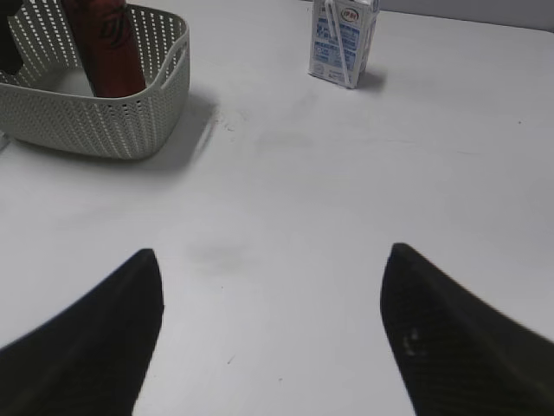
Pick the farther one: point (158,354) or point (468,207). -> point (468,207)
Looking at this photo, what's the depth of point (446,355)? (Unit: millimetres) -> 86 millimetres
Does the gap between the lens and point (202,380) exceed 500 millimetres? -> nope
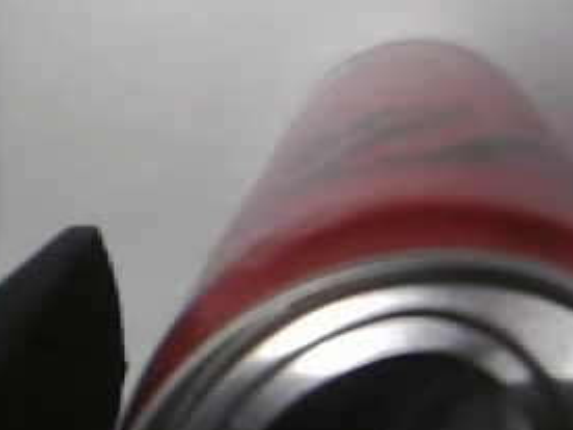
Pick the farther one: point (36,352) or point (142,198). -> point (142,198)
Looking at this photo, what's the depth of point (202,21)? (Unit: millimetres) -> 195 millimetres
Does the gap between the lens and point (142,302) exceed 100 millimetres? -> yep
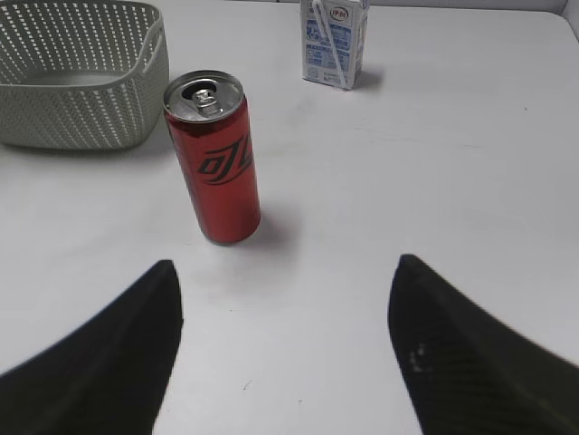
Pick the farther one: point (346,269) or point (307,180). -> point (307,180)
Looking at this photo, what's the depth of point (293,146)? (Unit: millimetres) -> 457 millimetres
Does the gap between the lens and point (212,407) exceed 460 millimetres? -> nope
